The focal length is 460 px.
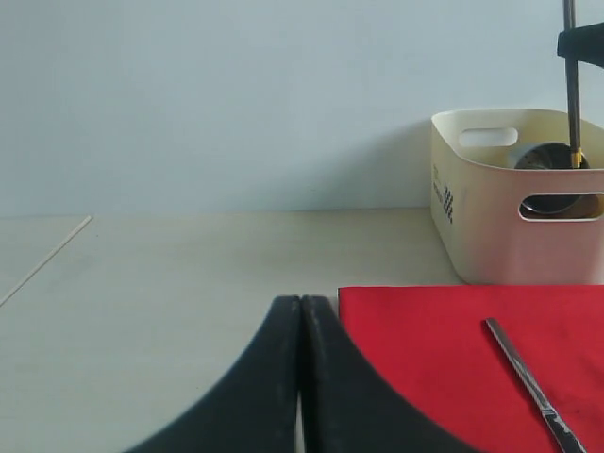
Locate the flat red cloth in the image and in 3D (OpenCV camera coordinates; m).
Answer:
[444, 350], at (0.118, 0.119, 0.384)

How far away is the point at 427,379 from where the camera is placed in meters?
0.358

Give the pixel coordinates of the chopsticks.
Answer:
[571, 85]

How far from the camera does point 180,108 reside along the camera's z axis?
24.33 inches

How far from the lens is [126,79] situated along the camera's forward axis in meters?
0.603

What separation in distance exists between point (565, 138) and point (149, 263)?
53.3cm

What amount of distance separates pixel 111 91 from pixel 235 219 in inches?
9.30

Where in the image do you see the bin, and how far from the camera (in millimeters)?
(510, 241), 446 millimeters

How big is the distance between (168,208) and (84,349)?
285 mm

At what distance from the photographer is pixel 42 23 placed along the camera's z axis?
0.574 metres

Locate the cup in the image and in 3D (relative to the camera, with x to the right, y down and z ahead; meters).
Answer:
[540, 159], at (0.267, -0.052, 0.522)

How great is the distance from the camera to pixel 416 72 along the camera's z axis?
1.924ft

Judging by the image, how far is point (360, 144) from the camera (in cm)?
63.4

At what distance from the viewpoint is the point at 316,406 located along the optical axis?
73 mm

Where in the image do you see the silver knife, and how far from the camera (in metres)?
[535,389], 0.343 metres

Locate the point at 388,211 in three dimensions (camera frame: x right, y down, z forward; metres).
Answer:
(0.128, 0.009, 0.673)

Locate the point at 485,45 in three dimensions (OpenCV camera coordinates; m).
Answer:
(0.225, -0.194, 0.569)

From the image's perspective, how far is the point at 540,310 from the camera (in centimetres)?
42.1

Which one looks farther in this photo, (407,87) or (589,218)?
(407,87)

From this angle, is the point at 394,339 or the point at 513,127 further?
the point at 513,127

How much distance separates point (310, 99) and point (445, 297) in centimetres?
30.6

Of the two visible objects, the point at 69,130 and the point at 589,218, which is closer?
the point at 589,218
